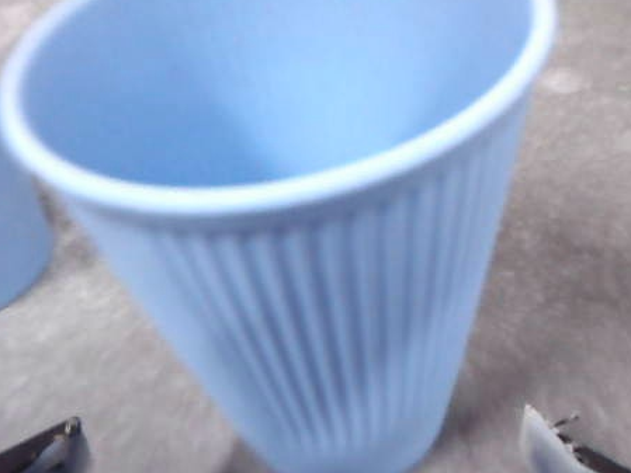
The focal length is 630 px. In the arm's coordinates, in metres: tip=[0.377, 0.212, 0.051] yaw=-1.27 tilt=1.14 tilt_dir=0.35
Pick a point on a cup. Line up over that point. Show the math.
Cup: pixel (316, 302)
Spot straight below the gripper: (311, 437)
Offset right in the picture ≈ 0.007 m
Offset up in the picture ≈ -0.009 m (measured in the arm's xy plane; from this camera angle, the point appears above the landing spot)
Picture right, in the arm's axes = (cos(yaw), sin(yaw)) = (cos(-1.27), sin(-1.27)) = (0.296, -0.955)
Picture up, in the arm's axes = (-sin(yaw), cos(yaw)) = (0.955, 0.296)
Move = offset right * picture right + offset up * picture up = 0.007 * (0.296, -0.955) + (-0.009) * (0.955, 0.296) = (-0.007, -0.009) m
New position = tip + move = (0.377, 0.212) + (-0.007, -0.009) = (0.370, 0.203) m
Distance to move = sqrt((-0.007)^2 + (-0.009)^2) = 0.011 m
Lined up before the move (within 0.02 m)? 0.011 < 0.02, so yes
